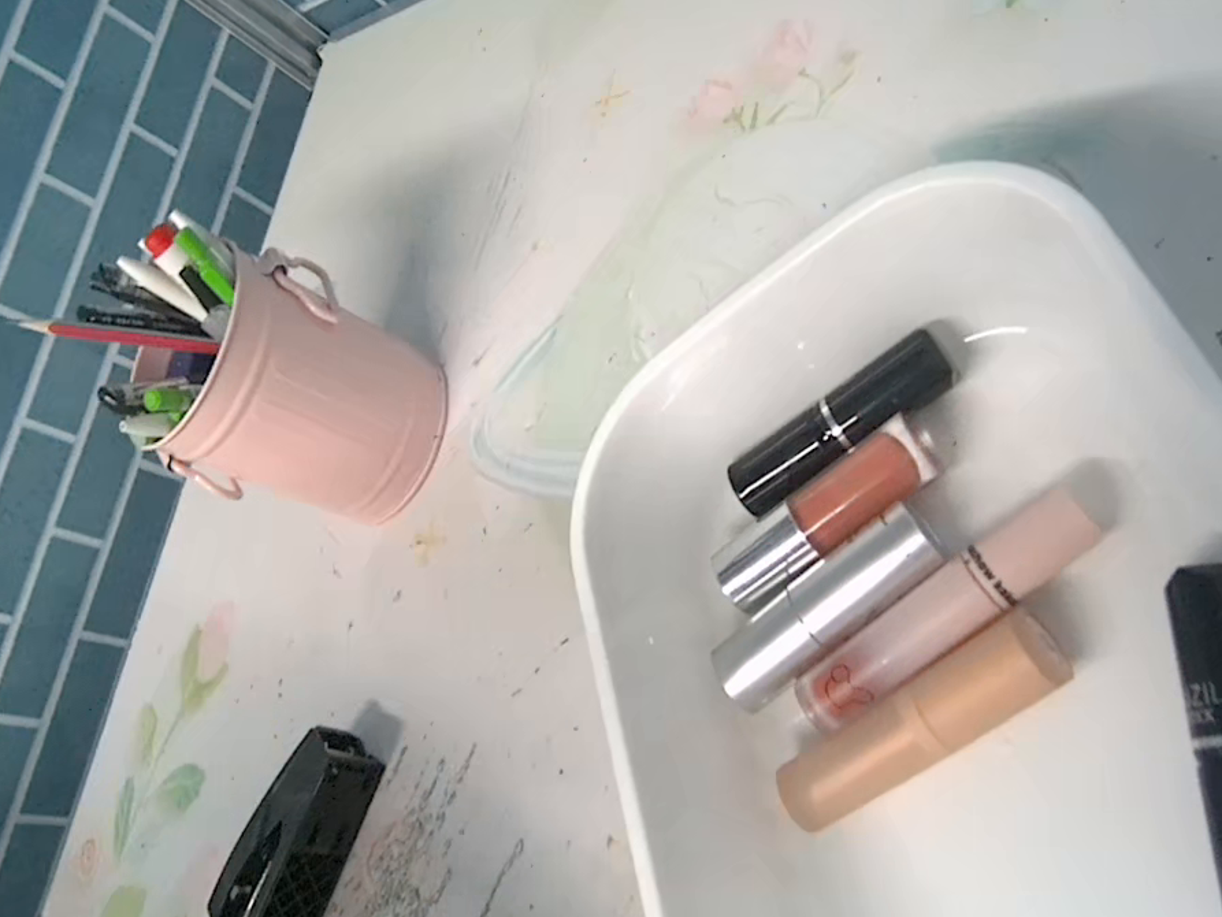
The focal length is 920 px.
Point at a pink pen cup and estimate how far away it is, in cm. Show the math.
Position in the image: (319, 403)
Edge pixels: (217, 355), (434, 459)
Size in the image = √((434 − 217)² + (459 − 355)²) = 241 px
Real size ≈ 11.5 cm
Depth = focal length × real size / size in the image = 920 × 11.5 / 241 = 43.9 cm
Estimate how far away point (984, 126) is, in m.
0.315
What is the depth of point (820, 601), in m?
0.275
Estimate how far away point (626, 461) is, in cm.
29.7
